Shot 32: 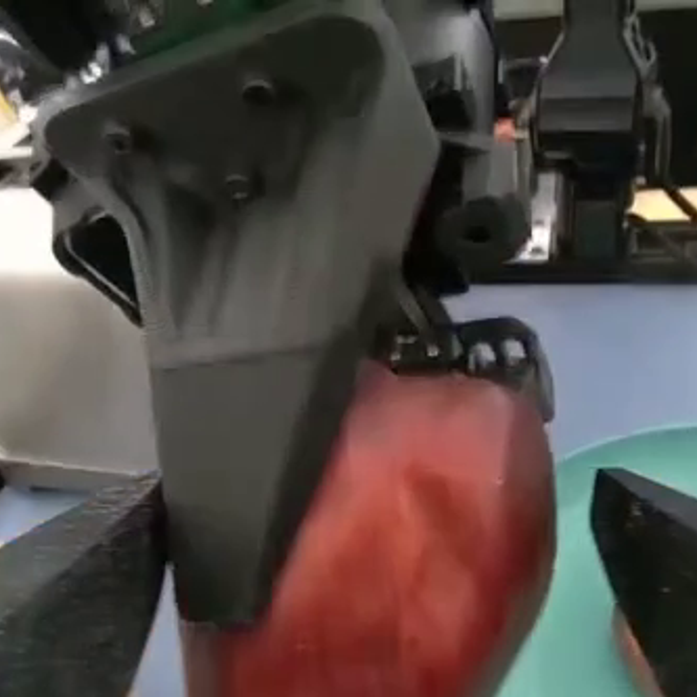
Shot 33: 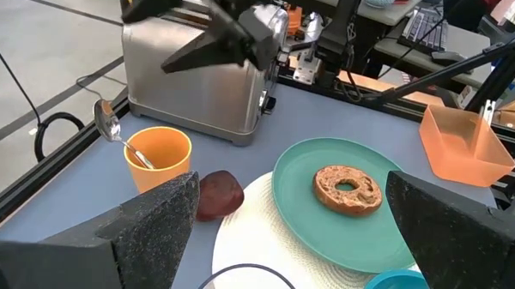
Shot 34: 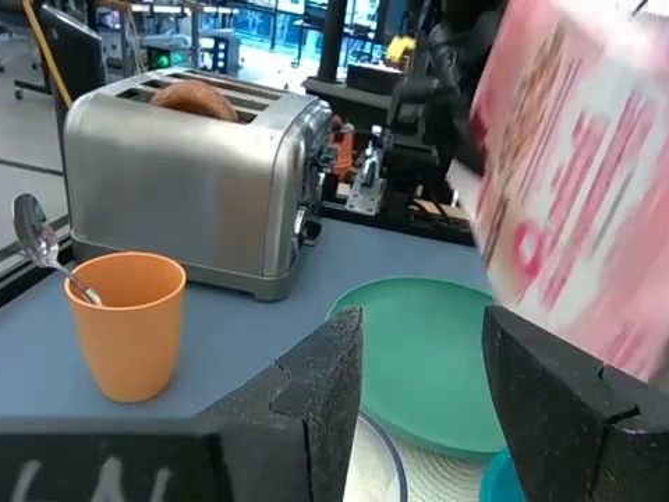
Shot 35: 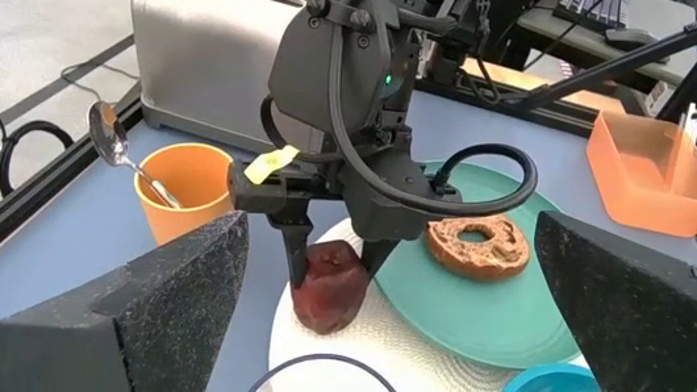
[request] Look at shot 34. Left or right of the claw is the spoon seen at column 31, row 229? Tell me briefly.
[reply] Looks like left.
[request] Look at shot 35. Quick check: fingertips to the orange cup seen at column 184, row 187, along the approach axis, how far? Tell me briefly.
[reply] 25.8 cm.
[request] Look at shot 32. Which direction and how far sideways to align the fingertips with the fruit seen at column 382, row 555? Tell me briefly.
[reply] Around 0.4 cm to the left.
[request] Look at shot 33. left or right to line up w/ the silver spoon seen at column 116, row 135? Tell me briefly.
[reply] Left, as far as I can tell.
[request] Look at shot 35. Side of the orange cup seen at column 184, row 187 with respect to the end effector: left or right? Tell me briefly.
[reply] Should be left.
